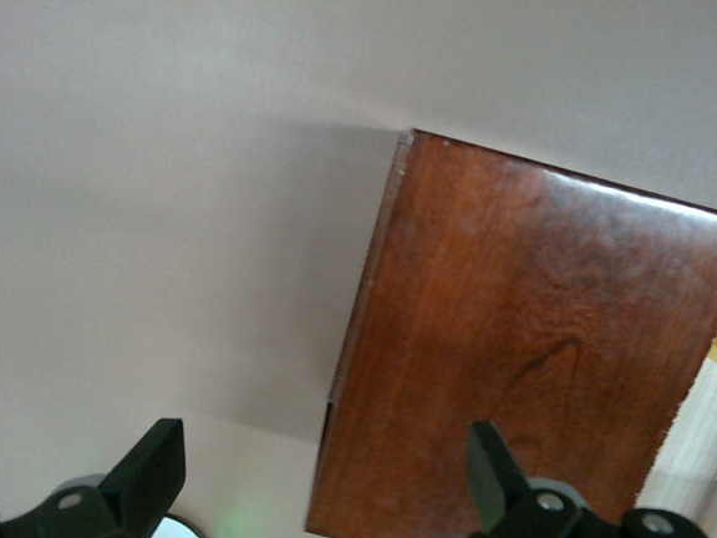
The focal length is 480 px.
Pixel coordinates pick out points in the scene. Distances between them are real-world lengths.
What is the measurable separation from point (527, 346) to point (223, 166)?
0.381 m

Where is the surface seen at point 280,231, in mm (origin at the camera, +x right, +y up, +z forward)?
(-92, 45, 567)

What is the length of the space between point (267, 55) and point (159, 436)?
47.5 centimetres

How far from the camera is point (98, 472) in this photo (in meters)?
0.664

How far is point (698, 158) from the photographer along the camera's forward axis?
526 mm

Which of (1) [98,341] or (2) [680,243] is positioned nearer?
(2) [680,243]

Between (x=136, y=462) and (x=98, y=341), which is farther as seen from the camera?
(x=98, y=341)

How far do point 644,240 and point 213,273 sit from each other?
0.451 m

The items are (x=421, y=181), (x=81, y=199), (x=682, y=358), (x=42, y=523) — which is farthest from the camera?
(x=81, y=199)

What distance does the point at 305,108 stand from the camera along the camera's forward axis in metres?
0.530

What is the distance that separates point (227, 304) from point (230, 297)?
1.1 cm

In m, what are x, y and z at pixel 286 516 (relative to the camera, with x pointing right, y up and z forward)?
(-0.099, -0.342, 0.668)

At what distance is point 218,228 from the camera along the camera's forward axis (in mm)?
569

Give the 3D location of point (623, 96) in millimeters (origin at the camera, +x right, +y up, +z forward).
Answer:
(284, 185, 513)

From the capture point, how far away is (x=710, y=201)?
53.7 centimetres

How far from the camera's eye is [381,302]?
358 millimetres

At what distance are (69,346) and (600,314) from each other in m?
0.615

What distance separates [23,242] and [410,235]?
50.7 centimetres

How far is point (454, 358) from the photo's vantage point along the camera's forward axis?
1.202 ft

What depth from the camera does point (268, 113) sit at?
0.533 m

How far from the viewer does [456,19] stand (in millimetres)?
501

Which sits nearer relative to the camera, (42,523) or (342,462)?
(42,523)

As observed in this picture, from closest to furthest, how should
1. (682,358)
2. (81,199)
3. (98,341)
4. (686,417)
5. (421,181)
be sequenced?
(421,181) < (682,358) < (686,417) < (81,199) < (98,341)
